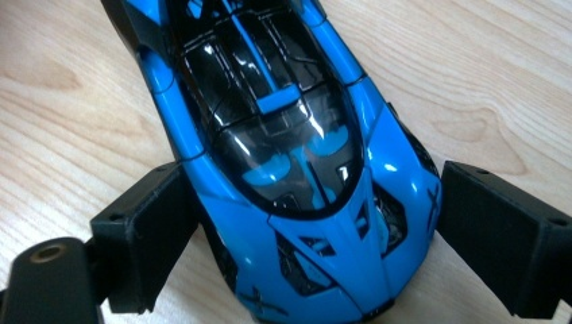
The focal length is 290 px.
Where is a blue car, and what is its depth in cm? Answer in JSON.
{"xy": [310, 170], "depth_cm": 7.2}
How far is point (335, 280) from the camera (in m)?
0.071
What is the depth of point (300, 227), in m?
0.071
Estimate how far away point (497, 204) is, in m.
0.068
